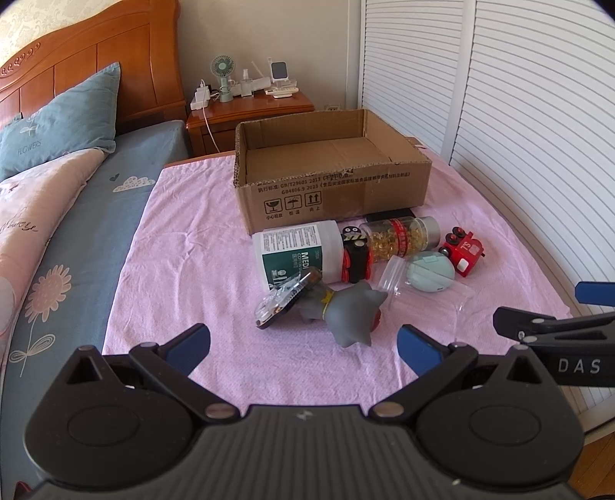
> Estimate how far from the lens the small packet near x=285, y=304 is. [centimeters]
Around 23.8 centimeters
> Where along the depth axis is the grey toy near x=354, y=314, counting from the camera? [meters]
Around 0.233 meters
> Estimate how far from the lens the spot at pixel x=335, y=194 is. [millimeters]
Around 339 millimeters
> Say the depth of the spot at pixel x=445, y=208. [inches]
Around 15.3 inches
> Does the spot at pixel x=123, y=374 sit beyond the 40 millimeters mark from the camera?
Yes
